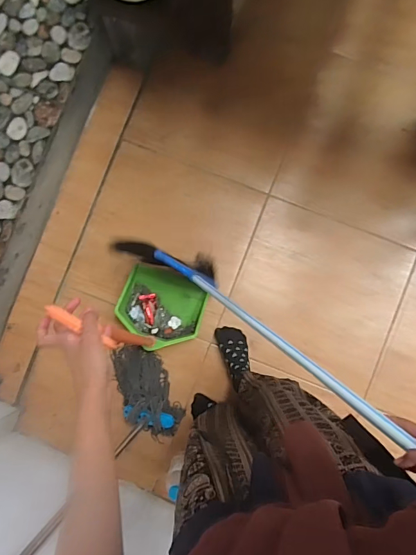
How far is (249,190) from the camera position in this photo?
1253 millimetres

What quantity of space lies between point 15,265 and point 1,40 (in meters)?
0.61

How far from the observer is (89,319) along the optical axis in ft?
1.43

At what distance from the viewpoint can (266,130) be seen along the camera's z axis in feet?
4.20

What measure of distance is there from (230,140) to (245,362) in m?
0.70

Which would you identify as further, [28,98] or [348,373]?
[348,373]

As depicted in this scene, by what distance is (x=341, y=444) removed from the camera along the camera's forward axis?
0.53 meters

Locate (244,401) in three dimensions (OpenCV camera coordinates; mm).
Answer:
(95, 323, 1006)

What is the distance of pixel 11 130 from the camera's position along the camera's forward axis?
1.07 m

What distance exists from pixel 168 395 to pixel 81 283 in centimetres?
43.4

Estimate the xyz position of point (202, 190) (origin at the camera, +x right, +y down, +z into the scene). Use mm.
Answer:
(-20, -276, 1276)

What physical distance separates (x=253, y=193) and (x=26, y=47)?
0.74 metres

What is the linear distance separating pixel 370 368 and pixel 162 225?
2.527 ft

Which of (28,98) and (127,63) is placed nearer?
(28,98)

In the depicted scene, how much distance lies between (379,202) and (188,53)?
72.3 cm

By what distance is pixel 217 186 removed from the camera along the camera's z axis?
1271 mm

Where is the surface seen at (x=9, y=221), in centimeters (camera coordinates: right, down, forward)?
(-53.6, -14.9, 105.5)

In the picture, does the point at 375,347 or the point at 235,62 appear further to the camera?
the point at 235,62

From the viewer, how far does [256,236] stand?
124.6 cm

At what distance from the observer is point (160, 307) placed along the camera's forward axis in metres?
1.19

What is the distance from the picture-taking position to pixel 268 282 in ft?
4.15
